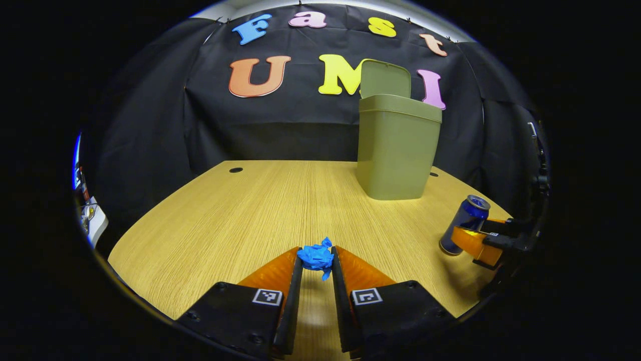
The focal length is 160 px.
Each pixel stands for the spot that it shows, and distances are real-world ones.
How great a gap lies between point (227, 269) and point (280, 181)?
334mm

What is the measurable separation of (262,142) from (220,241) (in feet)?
1.834

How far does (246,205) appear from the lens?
335 millimetres

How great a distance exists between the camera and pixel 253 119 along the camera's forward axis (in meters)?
0.623

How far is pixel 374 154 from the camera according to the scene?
35.0cm

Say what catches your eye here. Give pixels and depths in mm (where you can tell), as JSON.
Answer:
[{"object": "green bin", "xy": [397, 150], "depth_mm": 326}, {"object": "blue crumpled paper", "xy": [316, 255], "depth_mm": 126}, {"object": "wooden table", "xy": [240, 210], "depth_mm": 316}, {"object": "blue pop can", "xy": [465, 220]}]

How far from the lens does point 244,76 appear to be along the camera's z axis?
1.756 ft

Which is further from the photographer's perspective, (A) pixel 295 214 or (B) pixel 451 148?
(B) pixel 451 148

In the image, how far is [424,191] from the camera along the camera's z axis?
43.7 centimetres

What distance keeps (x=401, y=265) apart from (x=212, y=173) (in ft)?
2.135

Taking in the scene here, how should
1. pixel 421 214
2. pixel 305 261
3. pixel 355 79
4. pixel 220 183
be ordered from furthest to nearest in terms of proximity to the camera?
pixel 355 79 > pixel 220 183 > pixel 421 214 > pixel 305 261

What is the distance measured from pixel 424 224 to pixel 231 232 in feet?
1.266

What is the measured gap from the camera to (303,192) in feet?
1.340

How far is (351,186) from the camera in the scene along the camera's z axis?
45.3 cm

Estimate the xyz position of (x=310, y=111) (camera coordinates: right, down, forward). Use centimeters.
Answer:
(-2.9, -37.0, 64.2)

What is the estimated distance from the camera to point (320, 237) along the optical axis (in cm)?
25.4

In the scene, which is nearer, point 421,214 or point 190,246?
point 190,246

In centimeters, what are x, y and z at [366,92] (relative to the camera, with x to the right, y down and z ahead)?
(15.7, -33.2, 41.3)
